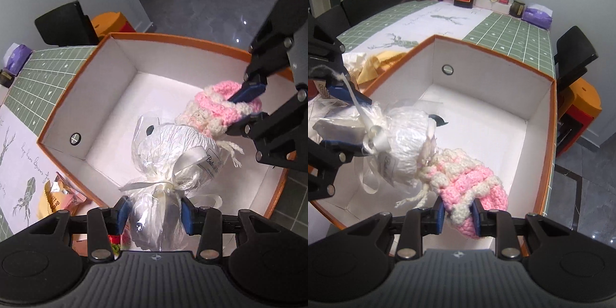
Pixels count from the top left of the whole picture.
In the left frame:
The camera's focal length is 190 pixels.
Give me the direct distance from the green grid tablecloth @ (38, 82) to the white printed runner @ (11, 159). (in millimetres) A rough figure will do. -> Estimated: 274mm.
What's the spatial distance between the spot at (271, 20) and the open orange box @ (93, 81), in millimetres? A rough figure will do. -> I'd say 256mm.
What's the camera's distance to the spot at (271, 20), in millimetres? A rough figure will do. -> About 92mm from the camera.
